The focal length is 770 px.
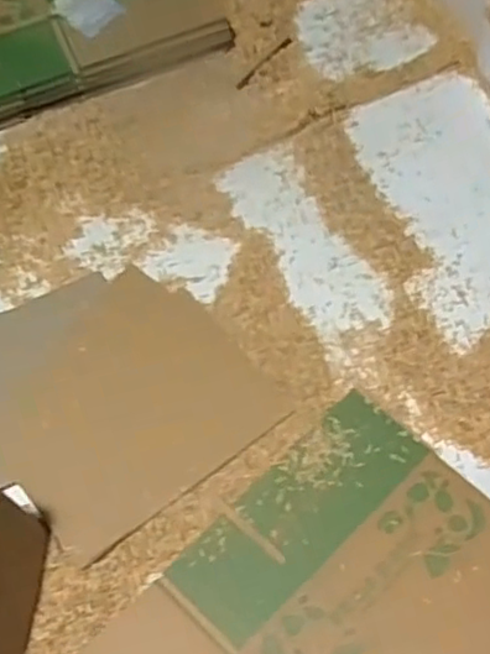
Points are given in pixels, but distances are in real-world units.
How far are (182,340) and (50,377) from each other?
0.13m

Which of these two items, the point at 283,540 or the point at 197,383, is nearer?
the point at 283,540

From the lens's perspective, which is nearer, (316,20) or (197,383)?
(197,383)

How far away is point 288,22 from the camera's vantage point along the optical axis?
40.91 inches

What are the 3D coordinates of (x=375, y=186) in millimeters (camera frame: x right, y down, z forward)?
(145, -150, 874)

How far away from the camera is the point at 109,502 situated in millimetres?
696

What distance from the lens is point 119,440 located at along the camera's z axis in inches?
28.50

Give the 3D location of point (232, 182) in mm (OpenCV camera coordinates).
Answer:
(-12, -155, 901)

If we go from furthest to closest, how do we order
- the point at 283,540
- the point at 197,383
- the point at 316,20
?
the point at 316,20
the point at 197,383
the point at 283,540

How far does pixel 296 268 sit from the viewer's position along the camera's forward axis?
2.731 ft

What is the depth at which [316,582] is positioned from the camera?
2.057 feet

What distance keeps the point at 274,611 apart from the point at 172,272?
38.0 cm

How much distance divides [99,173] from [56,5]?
0.24 metres

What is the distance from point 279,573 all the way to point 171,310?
0.30m

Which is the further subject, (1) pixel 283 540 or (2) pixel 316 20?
(2) pixel 316 20

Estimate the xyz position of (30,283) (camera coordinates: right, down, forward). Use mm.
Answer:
(-223, -40, 854)

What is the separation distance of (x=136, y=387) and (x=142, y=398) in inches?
0.58

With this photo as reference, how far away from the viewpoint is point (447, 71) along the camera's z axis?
3.147 feet

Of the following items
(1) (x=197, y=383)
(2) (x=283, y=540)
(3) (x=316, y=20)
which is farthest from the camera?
(3) (x=316, y=20)

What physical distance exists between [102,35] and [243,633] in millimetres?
714

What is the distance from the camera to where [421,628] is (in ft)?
1.97

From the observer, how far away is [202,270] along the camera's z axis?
840 millimetres

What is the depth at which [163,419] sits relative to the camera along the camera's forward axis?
0.74m
